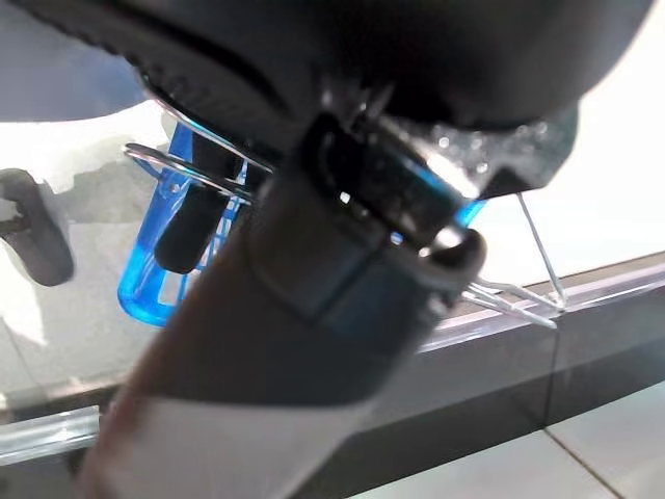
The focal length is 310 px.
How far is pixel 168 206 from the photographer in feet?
0.721

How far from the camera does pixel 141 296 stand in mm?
246

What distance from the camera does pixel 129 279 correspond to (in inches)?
9.20

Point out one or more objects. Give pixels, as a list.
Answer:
- metal handle [198,175]

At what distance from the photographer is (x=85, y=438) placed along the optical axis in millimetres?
421

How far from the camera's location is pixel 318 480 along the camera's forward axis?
54.7 centimetres

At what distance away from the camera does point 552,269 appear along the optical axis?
0.699 m
